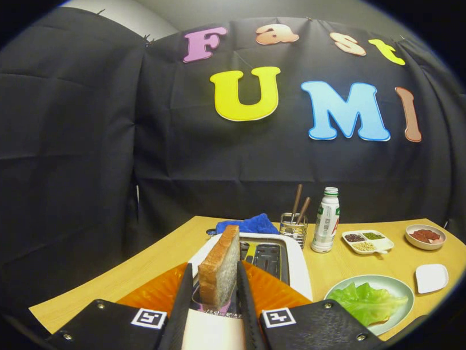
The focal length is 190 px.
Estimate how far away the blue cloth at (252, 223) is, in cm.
56.0
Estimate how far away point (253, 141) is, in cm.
73.0
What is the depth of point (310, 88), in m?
0.60
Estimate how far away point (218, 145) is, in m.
0.78
